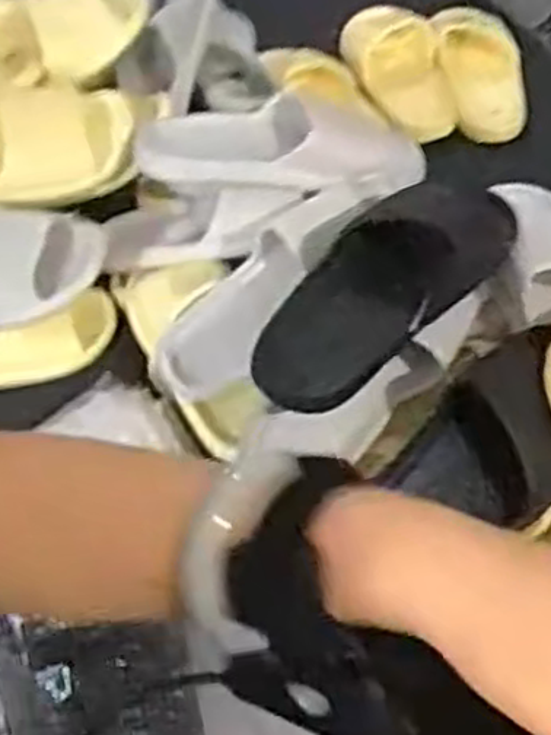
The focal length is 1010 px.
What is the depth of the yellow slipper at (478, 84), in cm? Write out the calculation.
Edge pixels: (467, 7), (501, 144)
Actual span parallel to the image plane ~ 17.6 cm
Span in the image = sqrt((501 - 467)**2 + (144 - 7)**2) = 141 px
Depth = focal length * actual span / span in the image = 1010 * 17.6 / 141 = 126.1 cm
